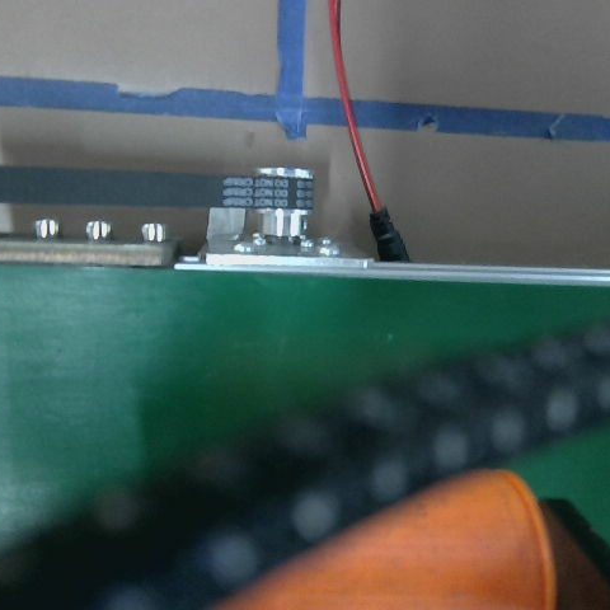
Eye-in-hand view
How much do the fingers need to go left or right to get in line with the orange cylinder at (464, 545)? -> 22 millimeters right
